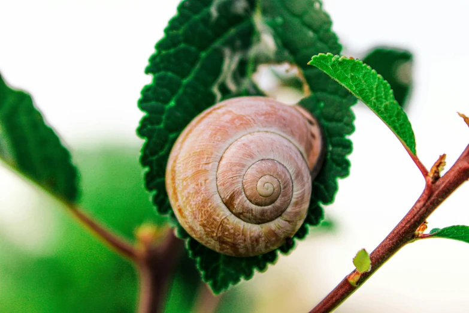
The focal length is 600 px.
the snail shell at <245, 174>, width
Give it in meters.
0.020 meters.
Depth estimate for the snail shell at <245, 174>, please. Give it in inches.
3.2 inches.
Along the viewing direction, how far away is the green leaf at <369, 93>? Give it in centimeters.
6.9 centimeters.
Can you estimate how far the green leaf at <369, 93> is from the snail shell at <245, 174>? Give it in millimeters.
21 millimeters.
